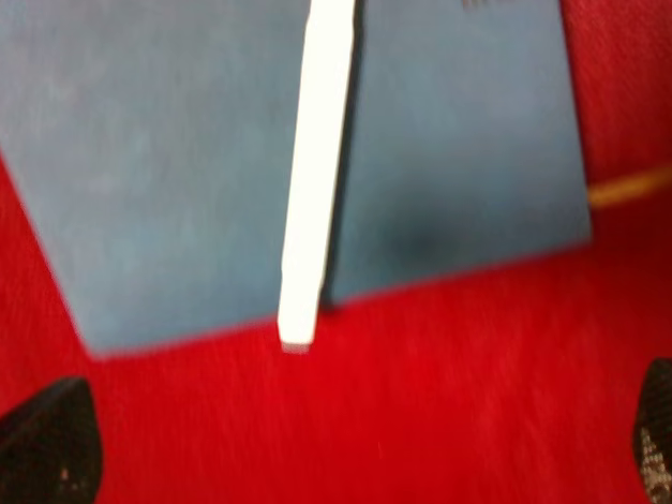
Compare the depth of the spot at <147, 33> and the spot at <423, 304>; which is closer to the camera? Closer: the spot at <147, 33>
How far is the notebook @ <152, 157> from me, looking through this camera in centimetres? Somewhere near 24.8 centimeters.
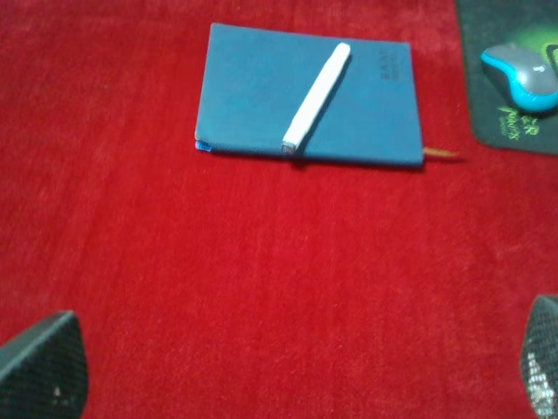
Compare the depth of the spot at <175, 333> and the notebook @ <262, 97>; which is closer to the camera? Closer: the spot at <175, 333>
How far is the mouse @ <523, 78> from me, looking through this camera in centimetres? Somewhere near 53.7 centimeters.
